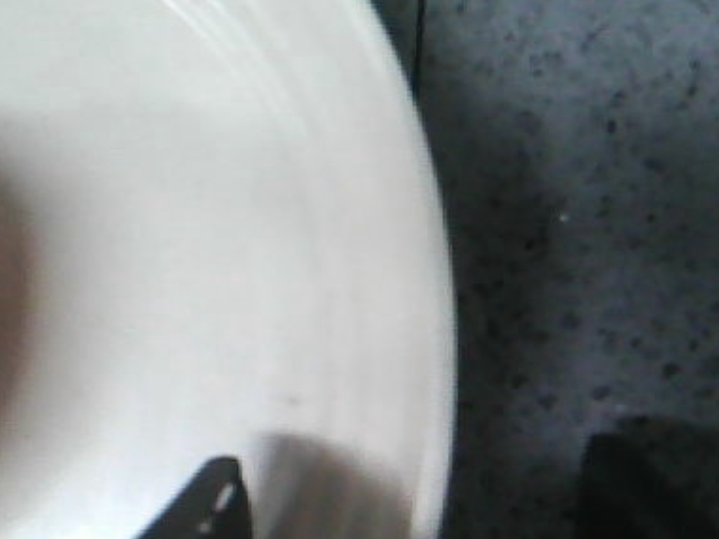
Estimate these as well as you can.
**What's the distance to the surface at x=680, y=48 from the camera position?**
Around 129 mm.

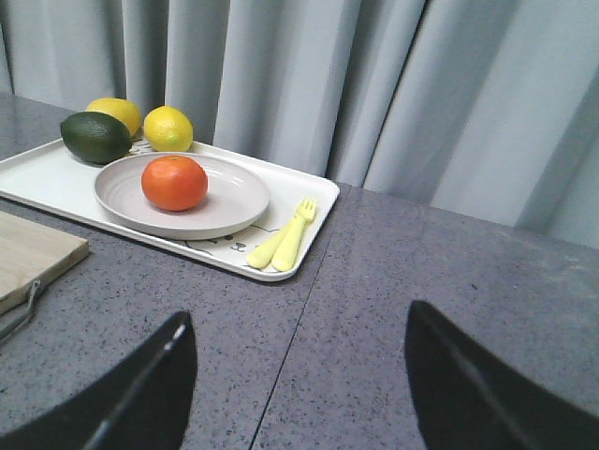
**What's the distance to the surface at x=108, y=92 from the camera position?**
Around 743 mm.

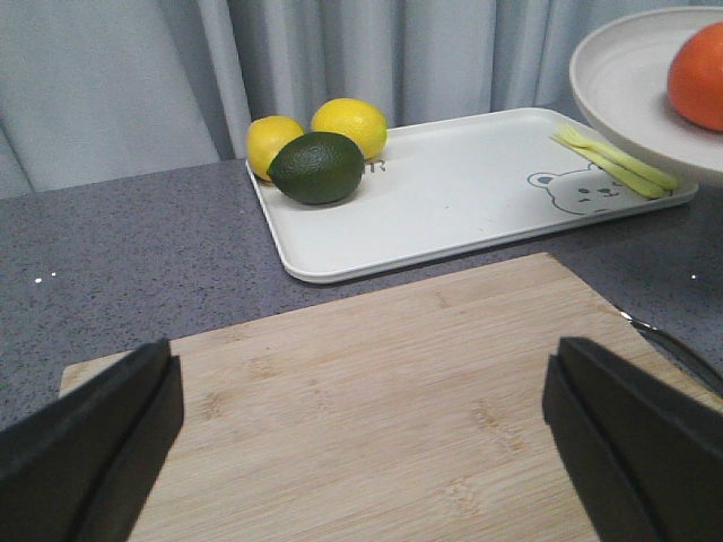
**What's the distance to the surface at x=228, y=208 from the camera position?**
Around 510 mm.

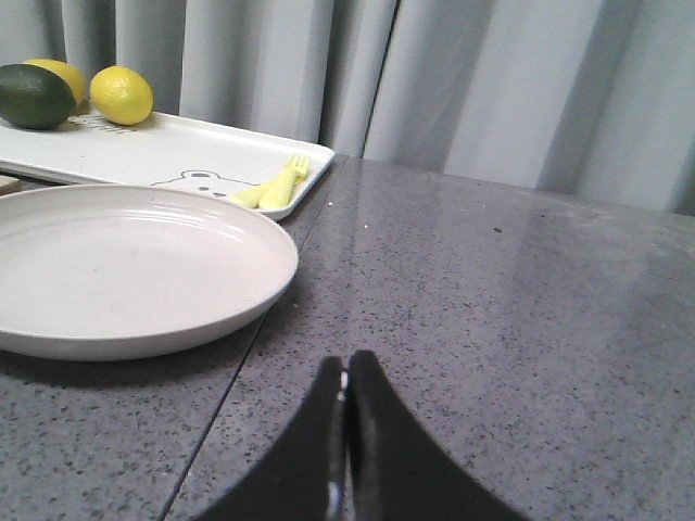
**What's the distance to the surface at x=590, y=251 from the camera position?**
Around 486 mm.

